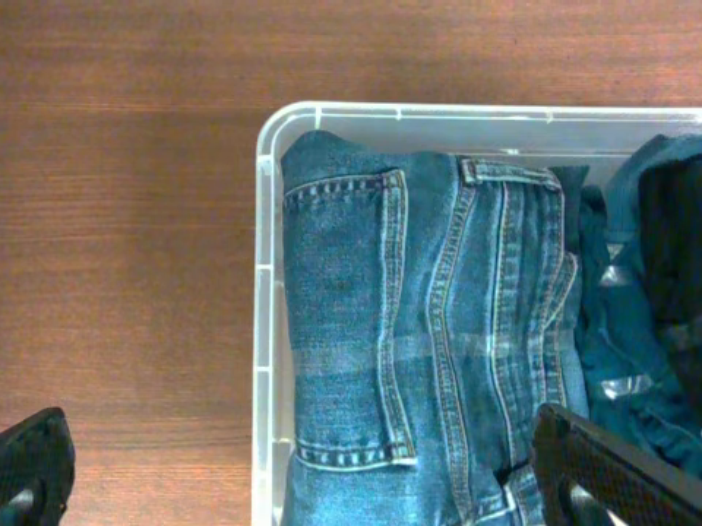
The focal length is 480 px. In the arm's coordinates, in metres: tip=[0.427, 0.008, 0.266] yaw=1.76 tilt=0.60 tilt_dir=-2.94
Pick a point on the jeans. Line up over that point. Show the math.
Jeans: pixel (432, 271)
Going straight down, the gripper lands at: (305, 376)
Error right in the picture ≈ 0.070 m
Error up in the picture ≈ 0.056 m
Picture right, in the arm's axes = (cos(yaw), sin(yaw)) = (cos(1.76), sin(1.76)) = (-0.188, 0.982)
Picture up, in the arm's axes = (-sin(yaw), cos(yaw)) = (-0.982, -0.188)
Move = error right × picture right + error up × picture up = 0.070 × (-0.188, 0.982) + 0.056 × (-0.982, -0.188) = (-0.068, 0.058) m
Goal = tip + move = (0.427, 0.008) + (-0.068, 0.058) = (0.359, 0.066) m
Length of the move = √((-0.068)² + 0.058²) = 0.089 m
Lined up before the move (within 0.02 m)? 0.089 ≥ 0.02, so no
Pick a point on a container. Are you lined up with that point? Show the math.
Container: pixel (530, 136)
Going straight down, the gripper lands at: (305, 376)
Error right in the picture ≈ 0.126 m
Error up in the picture ≈ 0.134 m
Picture right, in the arm's axes = (cos(yaw), sin(yaw)) = (cos(1.76), sin(1.76)) = (-0.188, 0.982)
Picture up, in the arm's axes = (-sin(yaw), cos(yaw)) = (-0.982, -0.188)
Move = error right × picture right + error up × picture up = 0.126 × (-0.188, 0.982) + 0.134 × (-0.982, -0.188) = (-0.155, 0.099) m
Goal = tip + move = (0.427, 0.008) + (-0.155, 0.099) = (0.272, 0.107) m
Length of the move = √((-0.155)² + 0.099²) = 0.184 m
Lined up (within 0.02 m)? 0.184 ≥ 0.02, so no
